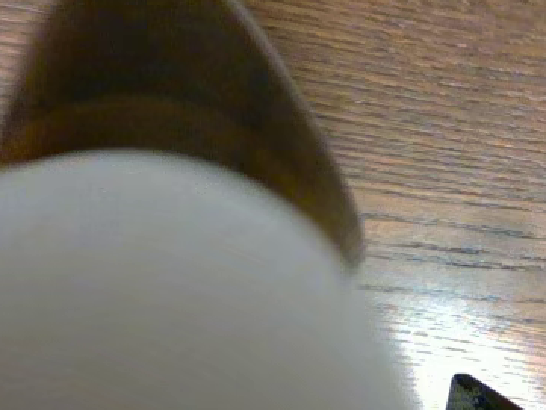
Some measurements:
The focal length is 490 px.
<question>does point (x=288, y=56) exceed 70 mm in distance from the camera
(yes/no)</question>
<answer>Yes.</answer>
<question>does point (x=492, y=368) exceed 200 mm in distance from the camera
(yes/no)</question>
<answer>No.</answer>
<question>does point (x=519, y=80) exceed 62 mm in distance from the camera
(yes/no)</question>
<answer>Yes.</answer>
<question>does point (x=433, y=342) exceed 300 mm in distance from the camera
(yes/no)</question>
<answer>No.</answer>
<question>does point (x=262, y=12) exceed 73 mm in distance from the camera
(yes/no)</question>
<answer>Yes.</answer>
<question>does point (x=357, y=288) exceed 110 mm in distance from the camera
(yes/no)</question>
<answer>Yes.</answer>
